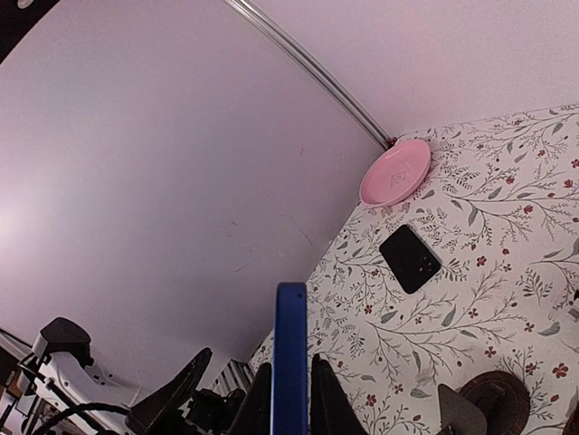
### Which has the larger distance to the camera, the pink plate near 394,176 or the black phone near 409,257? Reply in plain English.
Checking the pink plate near 394,176 against the black phone near 409,257, the farther from the camera turns out to be the pink plate.

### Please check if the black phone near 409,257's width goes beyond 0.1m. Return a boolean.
false

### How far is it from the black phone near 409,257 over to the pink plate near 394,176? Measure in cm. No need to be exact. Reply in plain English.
The distance from the black phone near 409,257 to the pink plate near 394,176 is 26cm.

